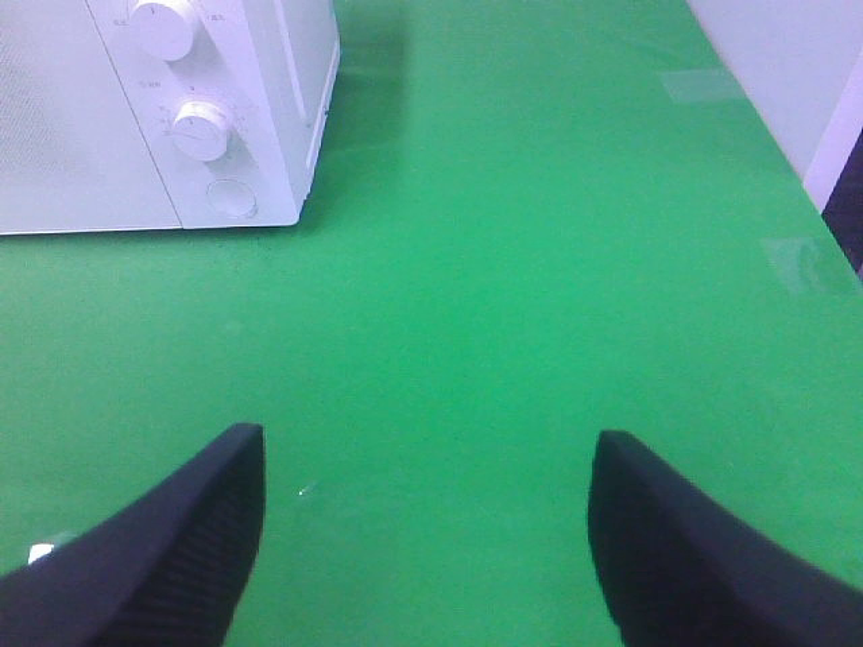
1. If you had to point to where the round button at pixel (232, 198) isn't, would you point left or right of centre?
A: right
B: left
A: right
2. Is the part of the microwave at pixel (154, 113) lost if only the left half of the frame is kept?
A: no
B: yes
A: no
